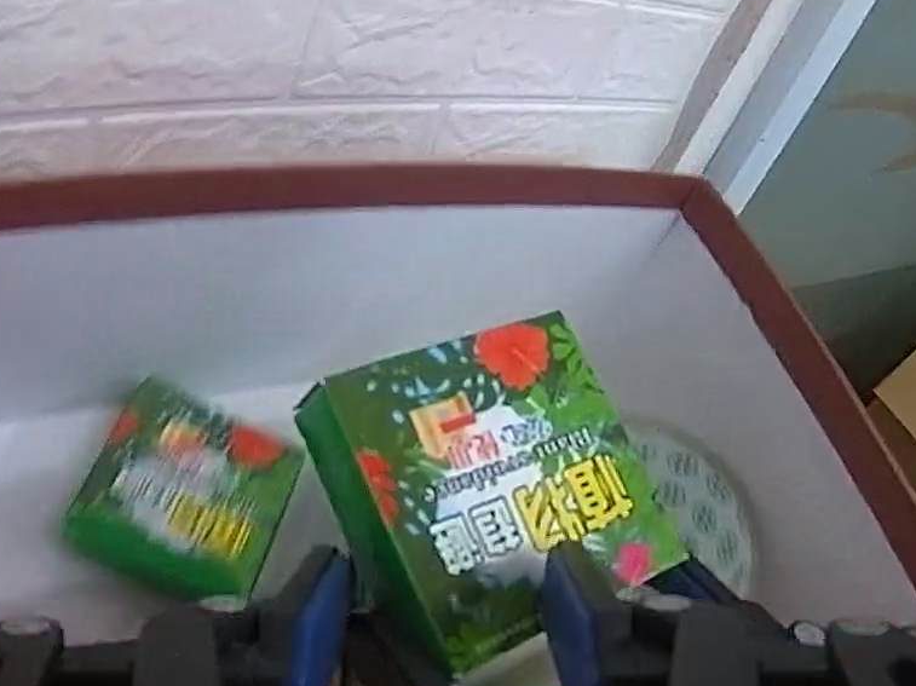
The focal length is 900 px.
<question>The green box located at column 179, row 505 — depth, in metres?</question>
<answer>I'd say 0.265 metres.</answer>
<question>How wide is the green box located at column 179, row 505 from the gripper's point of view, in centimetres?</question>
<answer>Just about 6.0 centimetres.</answer>
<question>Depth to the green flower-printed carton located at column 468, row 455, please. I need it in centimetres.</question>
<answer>16.1 centimetres from the camera.</answer>
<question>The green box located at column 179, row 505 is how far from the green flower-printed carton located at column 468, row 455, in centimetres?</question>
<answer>About 13.7 centimetres, straight-line.</answer>
